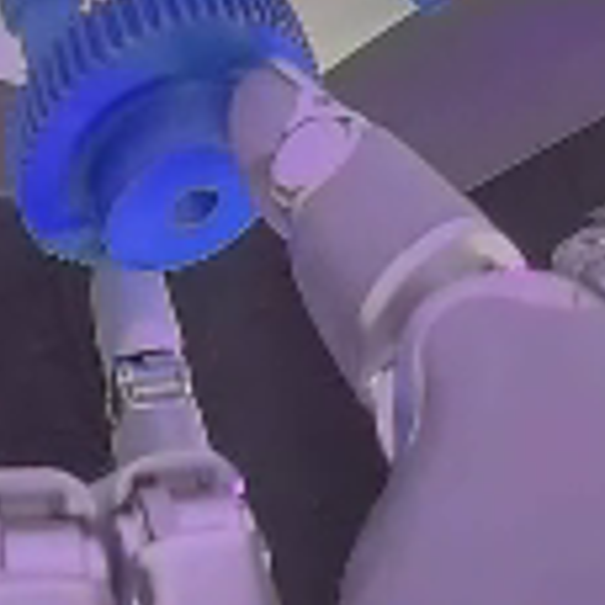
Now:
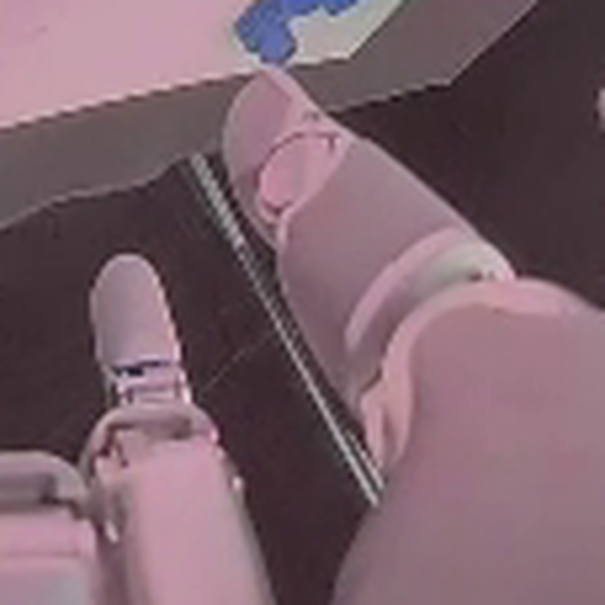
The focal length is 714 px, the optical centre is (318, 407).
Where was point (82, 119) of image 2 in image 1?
out of view
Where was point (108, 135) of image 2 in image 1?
out of view
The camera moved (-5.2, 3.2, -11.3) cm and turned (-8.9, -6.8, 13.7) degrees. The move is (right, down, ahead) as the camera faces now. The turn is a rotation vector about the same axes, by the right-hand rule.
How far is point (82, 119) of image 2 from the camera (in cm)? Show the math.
In image 1: out of view, so can't triangulate
Depth ≈ 25.6 cm
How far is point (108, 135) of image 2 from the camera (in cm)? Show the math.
In image 1: out of view, so can't triangulate
Depth ≈ 28.9 cm
